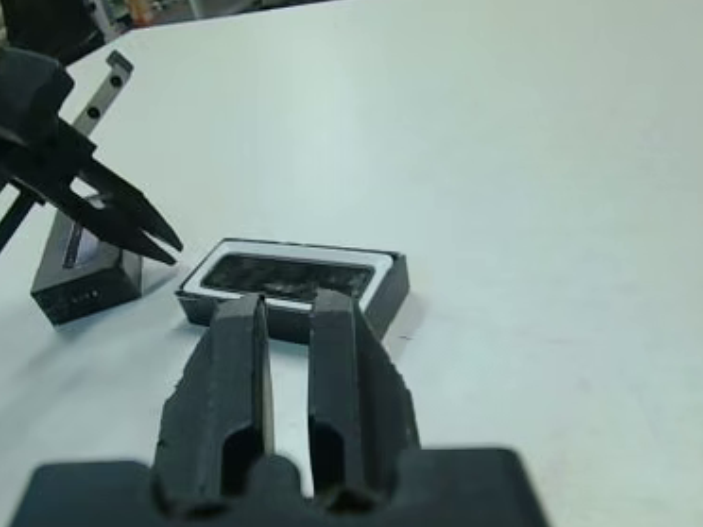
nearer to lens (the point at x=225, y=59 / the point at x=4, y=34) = the point at x=225, y=59
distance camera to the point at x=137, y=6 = 408.9 centimetres
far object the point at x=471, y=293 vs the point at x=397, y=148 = the point at x=397, y=148
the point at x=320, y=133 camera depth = 44.9 centimetres
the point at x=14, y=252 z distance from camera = 39.5 centimetres
